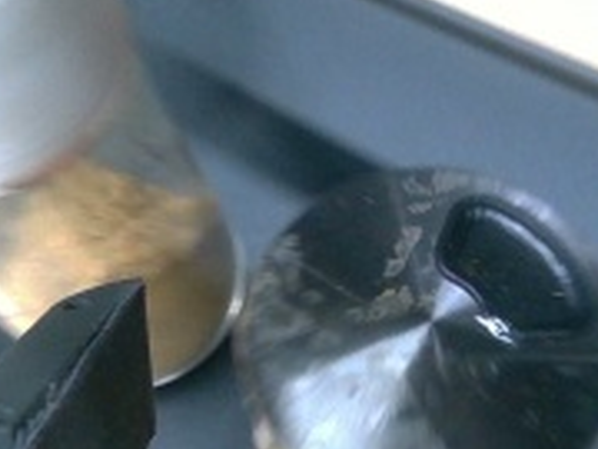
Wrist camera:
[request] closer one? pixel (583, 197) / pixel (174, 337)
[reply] Pixel (174, 337)
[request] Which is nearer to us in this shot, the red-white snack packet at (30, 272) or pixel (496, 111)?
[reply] No red-white snack packet in view, so I can't say.
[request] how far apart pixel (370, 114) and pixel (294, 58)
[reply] 1.9 inches
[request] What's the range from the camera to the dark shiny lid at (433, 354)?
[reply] 5.5 inches
